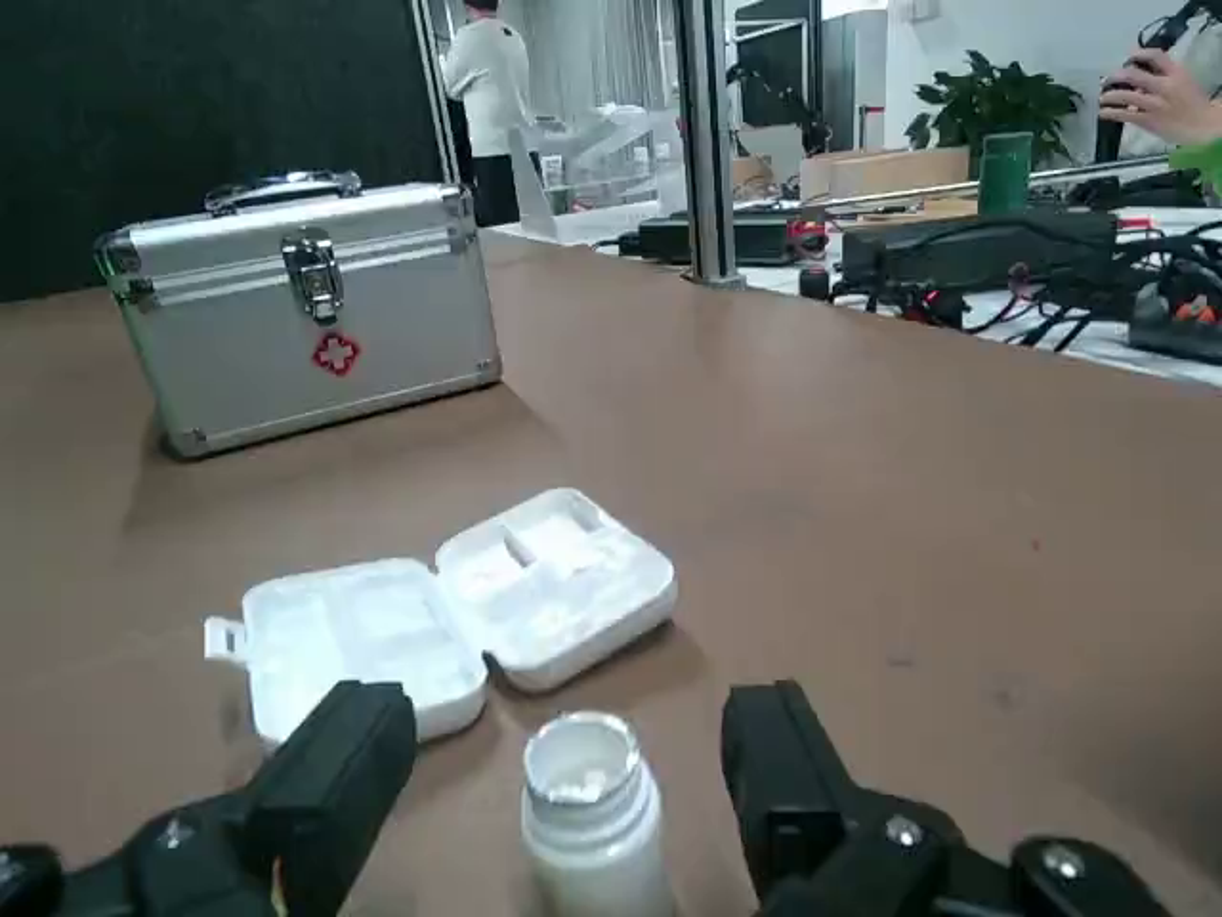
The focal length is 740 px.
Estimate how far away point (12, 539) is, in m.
0.44
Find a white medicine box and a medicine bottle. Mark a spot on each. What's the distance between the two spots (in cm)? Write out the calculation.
White medicine box: at (447, 621), depth ≈ 28.9 cm
Medicine bottle: at (592, 822), depth ≈ 15.8 cm
Offset in the image plane ≈ 6.3 cm
Depth offset = 28.9 - 15.8 = 13.1 cm
Distance = √(offset in the image plane² + depth offset²) = √(6.3² + 13.1²) = 14.5 cm
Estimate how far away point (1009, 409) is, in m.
0.45
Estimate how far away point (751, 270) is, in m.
0.98
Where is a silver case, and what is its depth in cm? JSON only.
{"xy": [308, 316], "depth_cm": 52.5}
